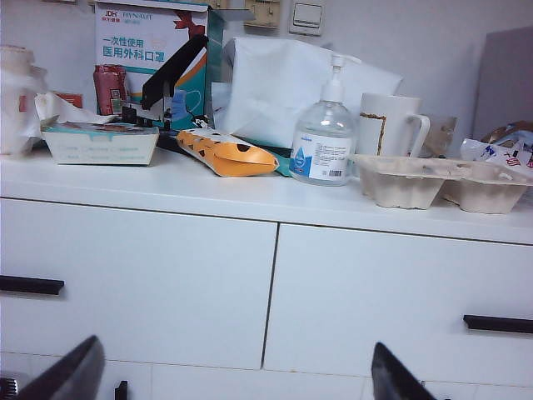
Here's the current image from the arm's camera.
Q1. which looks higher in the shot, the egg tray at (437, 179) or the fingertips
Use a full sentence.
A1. The egg tray at (437, 179) is higher in the shot.

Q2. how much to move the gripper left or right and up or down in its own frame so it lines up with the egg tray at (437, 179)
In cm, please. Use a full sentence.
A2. To center the egg tray at (437, 179) on the tool axis, the gripper moves 19 cm right and 12 cm down.

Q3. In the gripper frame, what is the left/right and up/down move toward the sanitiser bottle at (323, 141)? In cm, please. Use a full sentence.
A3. The in-plane displacement from the gripper axis to the sanitiser bottle at (323, 141) amounts to 7 cm right and 11 cm down.

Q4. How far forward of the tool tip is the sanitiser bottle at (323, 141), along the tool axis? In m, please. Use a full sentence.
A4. The along-axis distance from the fingertips to the sanitiser bottle at (323, 141) works out to 0.39 m.

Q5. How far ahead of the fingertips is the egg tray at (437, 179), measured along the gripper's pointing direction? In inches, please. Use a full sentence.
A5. Projected onto the approach axis, the distance from the fingertips to the egg tray at (437, 179) comes to 12 in.

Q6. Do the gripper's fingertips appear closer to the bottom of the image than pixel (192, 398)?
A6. No.

